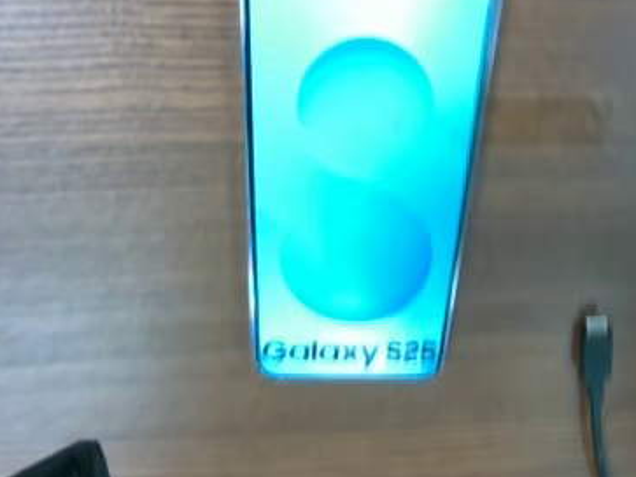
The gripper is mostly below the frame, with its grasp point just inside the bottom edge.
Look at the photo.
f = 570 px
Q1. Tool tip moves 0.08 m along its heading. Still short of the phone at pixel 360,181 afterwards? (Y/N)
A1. Y

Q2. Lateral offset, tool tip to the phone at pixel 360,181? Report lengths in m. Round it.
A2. left: 0.01

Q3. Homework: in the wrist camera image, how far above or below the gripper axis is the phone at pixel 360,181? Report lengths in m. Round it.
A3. up: 0.02

